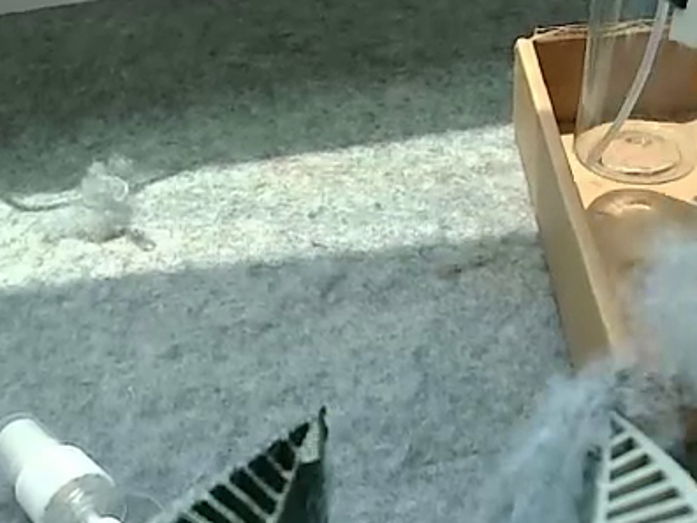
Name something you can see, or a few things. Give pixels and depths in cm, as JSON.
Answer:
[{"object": "box", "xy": [550, 166], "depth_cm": 26.3}]

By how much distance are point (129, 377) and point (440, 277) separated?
0.372ft

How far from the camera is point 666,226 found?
11.37 inches

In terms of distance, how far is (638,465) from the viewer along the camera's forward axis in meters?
0.110

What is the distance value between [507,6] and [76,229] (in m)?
0.228

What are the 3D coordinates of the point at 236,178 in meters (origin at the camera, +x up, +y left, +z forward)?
(0.034, 0.046, 0.328)

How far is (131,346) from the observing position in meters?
0.275

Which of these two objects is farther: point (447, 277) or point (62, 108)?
point (62, 108)

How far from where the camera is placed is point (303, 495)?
0.119m

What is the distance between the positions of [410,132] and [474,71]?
0.050 meters

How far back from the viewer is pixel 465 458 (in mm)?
235

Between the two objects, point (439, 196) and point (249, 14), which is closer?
point (439, 196)

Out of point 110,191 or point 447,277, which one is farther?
point 110,191

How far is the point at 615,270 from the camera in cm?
27.7

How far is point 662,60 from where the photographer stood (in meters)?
0.244

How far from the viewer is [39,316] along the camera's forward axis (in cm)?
28.8

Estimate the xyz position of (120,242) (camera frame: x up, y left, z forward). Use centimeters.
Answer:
(0.7, 8.8, 30.9)

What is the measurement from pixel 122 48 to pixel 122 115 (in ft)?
0.171
